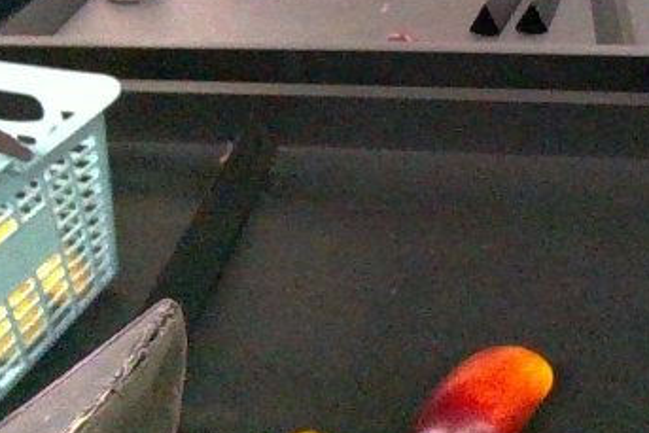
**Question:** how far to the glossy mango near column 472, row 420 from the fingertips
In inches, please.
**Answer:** 17.3

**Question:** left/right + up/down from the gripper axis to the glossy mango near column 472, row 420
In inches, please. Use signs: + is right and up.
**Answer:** 0.7, -13.3

